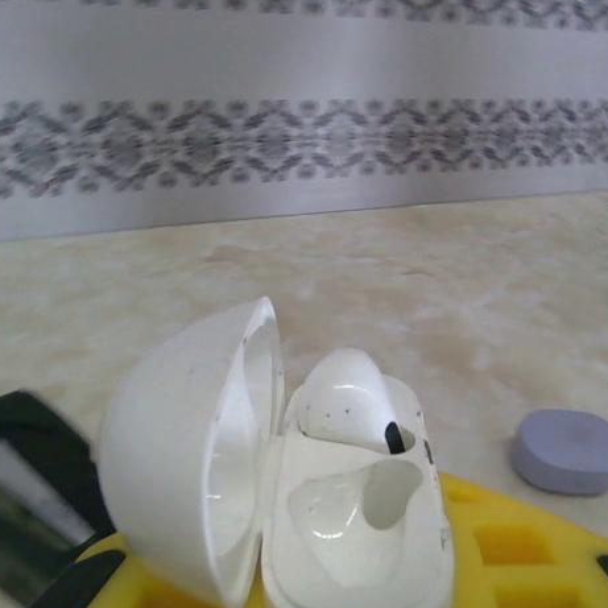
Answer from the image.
Q: How wide does the hand have to open to take the seated earbud @ (344, 400)? Measure in cm. Answer in JSON.
A: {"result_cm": 1.3}
Q: Please compute the straight-line distance between the lid-up charging case @ (212, 475) and the seated earbud @ (344, 400). Measure in cm. Answer in JSON.
A: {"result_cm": 2.4}
